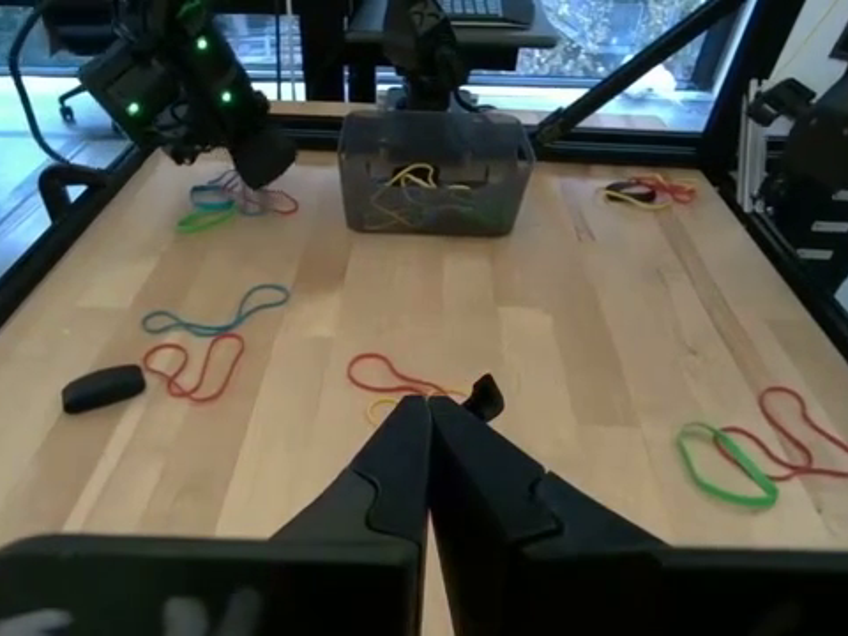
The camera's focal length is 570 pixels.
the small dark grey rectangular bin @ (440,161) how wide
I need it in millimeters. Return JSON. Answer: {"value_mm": 186}
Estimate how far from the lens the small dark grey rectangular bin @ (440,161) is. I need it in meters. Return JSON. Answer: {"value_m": 0.68}
